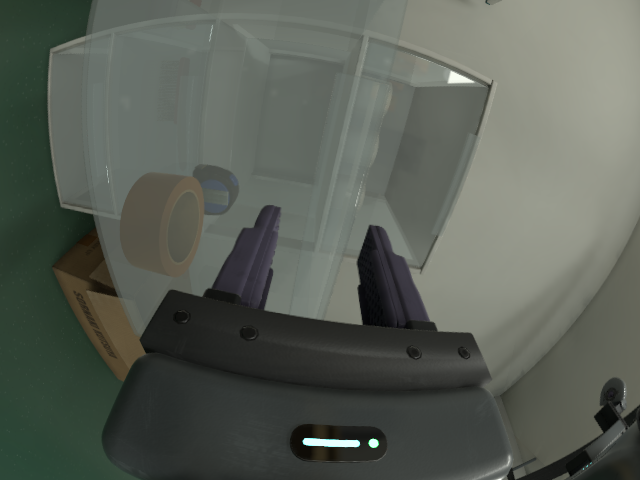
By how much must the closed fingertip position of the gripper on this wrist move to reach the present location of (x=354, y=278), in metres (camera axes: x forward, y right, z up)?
(0.851, 0.134, -0.153)

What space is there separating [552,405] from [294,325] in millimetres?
2561

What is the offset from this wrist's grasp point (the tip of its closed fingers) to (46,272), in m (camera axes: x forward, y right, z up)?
(0.231, -0.679, -0.083)

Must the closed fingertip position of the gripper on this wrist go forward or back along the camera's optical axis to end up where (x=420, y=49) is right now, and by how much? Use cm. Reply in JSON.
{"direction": "forward", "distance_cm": 13.1}

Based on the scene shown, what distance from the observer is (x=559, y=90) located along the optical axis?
1.828ft

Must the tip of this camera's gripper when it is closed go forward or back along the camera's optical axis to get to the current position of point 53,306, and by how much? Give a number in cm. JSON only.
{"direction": "forward", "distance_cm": 25.3}

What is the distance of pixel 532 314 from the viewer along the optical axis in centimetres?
116.6

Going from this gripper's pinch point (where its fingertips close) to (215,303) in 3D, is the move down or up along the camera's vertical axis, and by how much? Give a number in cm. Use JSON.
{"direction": "down", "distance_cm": 1.9}

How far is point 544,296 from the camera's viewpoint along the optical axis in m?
1.089

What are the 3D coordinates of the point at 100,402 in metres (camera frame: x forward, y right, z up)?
(0.559, -0.782, -0.579)

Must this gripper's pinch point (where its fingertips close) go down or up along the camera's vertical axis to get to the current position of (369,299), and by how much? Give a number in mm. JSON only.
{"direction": "down", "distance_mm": 31}

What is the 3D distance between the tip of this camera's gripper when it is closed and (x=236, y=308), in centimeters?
9.5

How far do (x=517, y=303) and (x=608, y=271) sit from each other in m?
0.986

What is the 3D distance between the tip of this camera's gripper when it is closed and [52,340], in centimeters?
79.7

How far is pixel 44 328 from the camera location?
0.364 metres

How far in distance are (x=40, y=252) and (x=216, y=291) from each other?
27.33 inches

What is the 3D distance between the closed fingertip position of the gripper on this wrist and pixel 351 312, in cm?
101.5

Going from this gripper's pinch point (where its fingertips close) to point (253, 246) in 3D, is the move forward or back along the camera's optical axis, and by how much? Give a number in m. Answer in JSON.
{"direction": "back", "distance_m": 0.049}

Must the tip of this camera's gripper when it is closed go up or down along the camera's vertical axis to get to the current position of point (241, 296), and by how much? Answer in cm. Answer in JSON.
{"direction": "down", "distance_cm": 2.1}

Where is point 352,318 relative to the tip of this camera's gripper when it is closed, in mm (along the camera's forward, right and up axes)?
(974, 145, -355)
